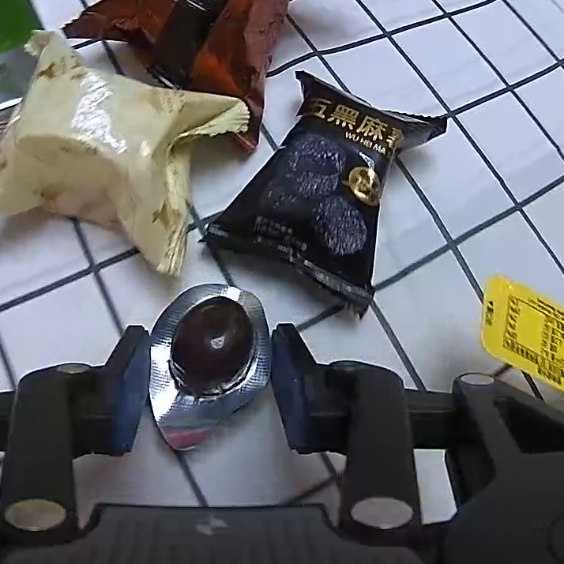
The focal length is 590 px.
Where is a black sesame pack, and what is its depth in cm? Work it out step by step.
Location: (326, 187)
Edges: (287, 264), (357, 98)
Size in the image = √((357 - 287)² + (264 - 98)²) = 180 px
Actual size ≈ 5.8 cm
Depth = focal length × actual size / size in the image = 590 × 5.8 / 180 = 19.0 cm
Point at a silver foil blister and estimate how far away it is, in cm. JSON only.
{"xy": [211, 356], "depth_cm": 15.7}
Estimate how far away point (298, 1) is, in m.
0.25
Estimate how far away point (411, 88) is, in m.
0.23
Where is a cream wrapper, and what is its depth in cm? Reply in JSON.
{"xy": [98, 155], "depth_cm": 16.3}
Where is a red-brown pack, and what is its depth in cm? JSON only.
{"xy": [223, 5], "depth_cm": 19.1}
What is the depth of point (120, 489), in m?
0.16
